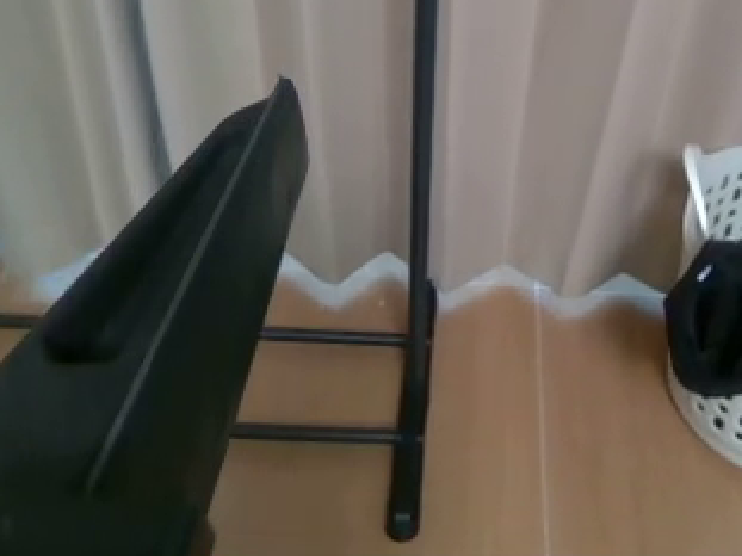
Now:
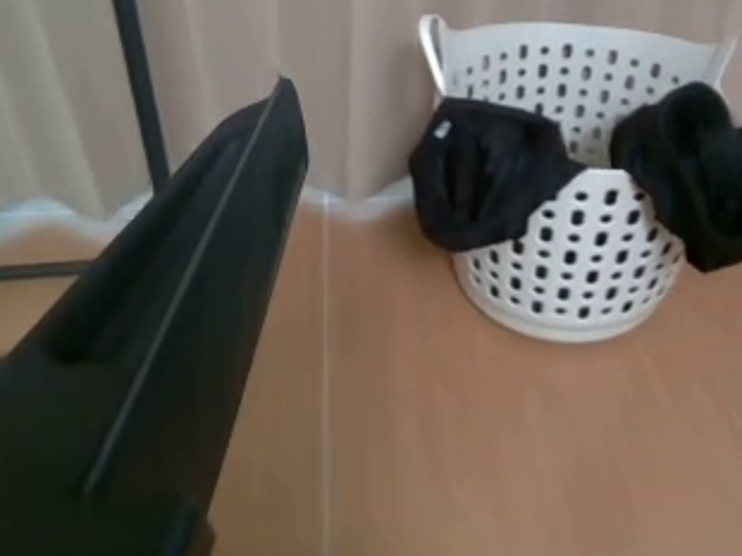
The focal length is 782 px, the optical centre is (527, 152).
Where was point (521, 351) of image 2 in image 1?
[735, 482]
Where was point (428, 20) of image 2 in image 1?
[690, 151]
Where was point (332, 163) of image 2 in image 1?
[554, 258]
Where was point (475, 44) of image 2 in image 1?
[721, 165]
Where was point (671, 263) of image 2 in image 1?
out of view
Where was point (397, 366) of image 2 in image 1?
[613, 482]
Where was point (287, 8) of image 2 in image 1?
[538, 111]
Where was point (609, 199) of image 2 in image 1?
out of view
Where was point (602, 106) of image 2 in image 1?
out of view
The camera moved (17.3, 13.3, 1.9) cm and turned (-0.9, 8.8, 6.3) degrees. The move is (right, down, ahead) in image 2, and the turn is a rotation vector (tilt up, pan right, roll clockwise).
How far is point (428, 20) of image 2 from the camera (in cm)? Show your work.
Same point in image 1: (690, 151)
Lens distortion: small
Without the rotation = (690, 151) rotated by (0.9, -8.8, -6.3) degrees = (566, 128)
Parallax in x = 566 - 428 = 138 px
Pixels from centre = 566 - 527 = 39 px
Depth = (focal length * move right - pixels from centre * move ahead) / parallax = (782 * 17.3 - 39 * 1.9) / 138 = (13528.6 - 74.1) / 138 = 13454.5 / 138 = 97.5 cm
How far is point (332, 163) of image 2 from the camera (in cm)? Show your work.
Same point in image 1: (554, 258)
Lens distortion: small
Without the rotation = (554, 258) rotated by (0.9, -8.8, -6.3) degrees = (445, 249)
Parallax in x = 445 - 332 = 113 px
Pixels from centre = 445 - 527 = -82 px
Depth = (focal length * move right - pixels from centre * move ahead) / parallax = (782 * 17.3 - (-82) * 1.9) / 113 = (13528.6 - (-155.8)) / 113 = 13684.4 / 113 = 121.1 cm
